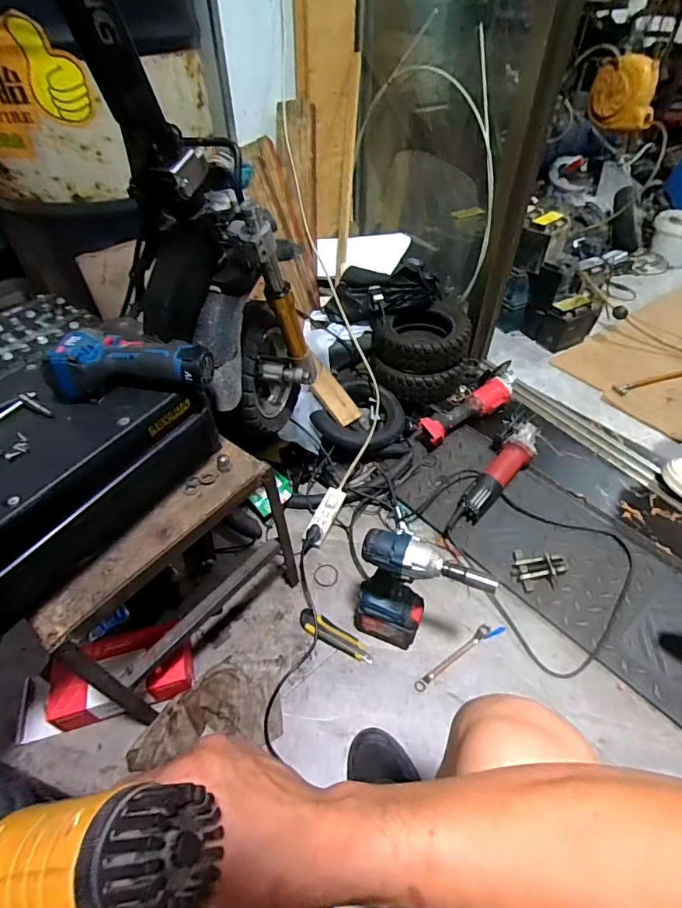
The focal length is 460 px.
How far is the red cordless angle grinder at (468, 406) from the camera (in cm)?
119.8
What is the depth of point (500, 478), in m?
1.025
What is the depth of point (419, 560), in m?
0.758
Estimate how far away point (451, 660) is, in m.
0.862
